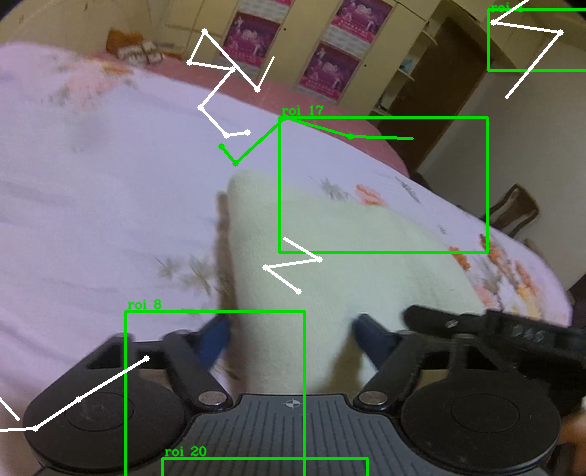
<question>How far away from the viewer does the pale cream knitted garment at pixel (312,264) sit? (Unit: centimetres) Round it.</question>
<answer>Depth: 16cm.</answer>
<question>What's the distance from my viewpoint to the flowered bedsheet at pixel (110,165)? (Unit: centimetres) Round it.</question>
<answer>The camera is 17cm from the flowered bedsheet at pixel (110,165).</answer>
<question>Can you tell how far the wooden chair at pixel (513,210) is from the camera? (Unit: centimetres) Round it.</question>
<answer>I'd estimate 186cm.</answer>
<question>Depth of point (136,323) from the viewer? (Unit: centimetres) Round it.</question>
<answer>About 12cm from the camera.</answer>
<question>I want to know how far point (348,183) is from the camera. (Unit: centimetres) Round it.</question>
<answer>That's 32cm.</answer>
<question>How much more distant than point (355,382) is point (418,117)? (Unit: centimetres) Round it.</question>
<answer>258cm farther.</answer>
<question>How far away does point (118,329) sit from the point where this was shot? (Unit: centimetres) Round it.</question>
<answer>The depth is 11cm.</answer>
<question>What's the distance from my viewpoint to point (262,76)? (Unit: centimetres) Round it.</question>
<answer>It's roughly 200cm from the lens.</answer>
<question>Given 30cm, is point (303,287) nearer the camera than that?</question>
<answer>yep</answer>
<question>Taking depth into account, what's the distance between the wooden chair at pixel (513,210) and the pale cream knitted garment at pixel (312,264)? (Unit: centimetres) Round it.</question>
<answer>They're about 263cm apart.</answer>
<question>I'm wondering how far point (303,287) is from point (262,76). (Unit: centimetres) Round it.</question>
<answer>Around 244cm, point to point.</answer>
